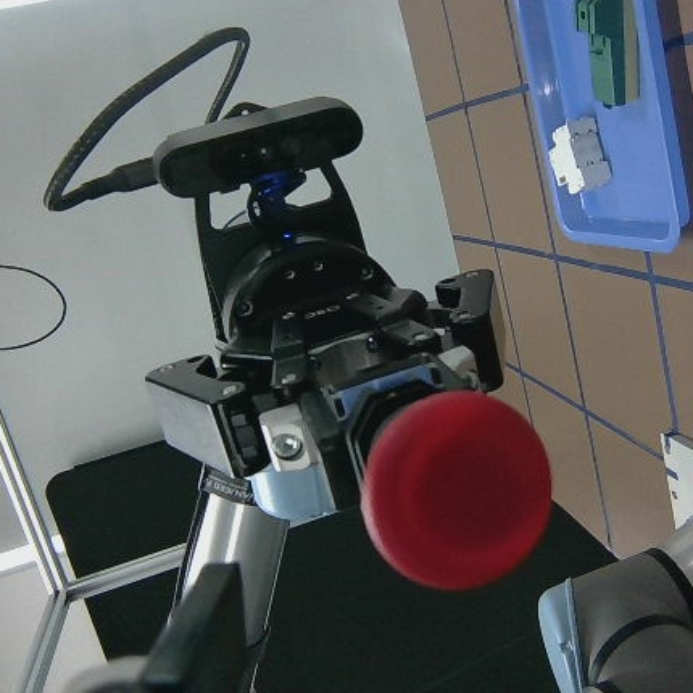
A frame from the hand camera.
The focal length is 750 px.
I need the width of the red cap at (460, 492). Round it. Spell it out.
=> four centimetres
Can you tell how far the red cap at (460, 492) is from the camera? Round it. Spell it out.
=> fourteen centimetres
